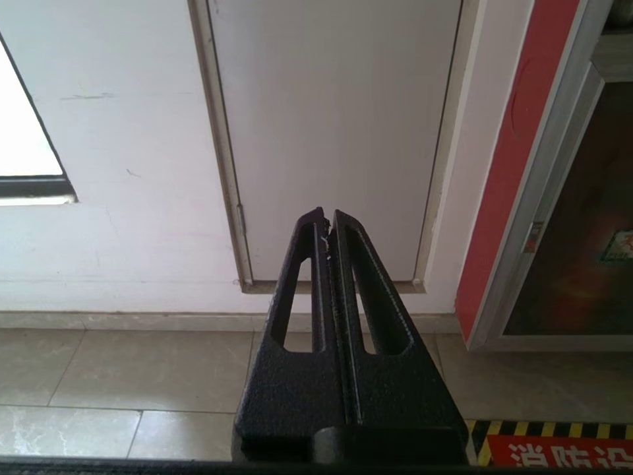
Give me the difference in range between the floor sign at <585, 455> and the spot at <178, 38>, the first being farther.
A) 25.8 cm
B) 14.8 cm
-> A) 25.8 cm
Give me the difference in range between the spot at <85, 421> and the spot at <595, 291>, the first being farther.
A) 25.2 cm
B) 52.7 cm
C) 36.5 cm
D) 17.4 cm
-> D) 17.4 cm
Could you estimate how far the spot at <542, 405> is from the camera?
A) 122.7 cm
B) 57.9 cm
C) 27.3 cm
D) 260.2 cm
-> A) 122.7 cm
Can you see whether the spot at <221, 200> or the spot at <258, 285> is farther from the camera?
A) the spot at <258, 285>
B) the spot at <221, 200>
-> A) the spot at <258, 285>
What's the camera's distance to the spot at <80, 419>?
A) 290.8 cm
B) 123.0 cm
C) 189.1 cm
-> B) 123.0 cm
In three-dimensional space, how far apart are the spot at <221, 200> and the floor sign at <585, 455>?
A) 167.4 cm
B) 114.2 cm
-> B) 114.2 cm
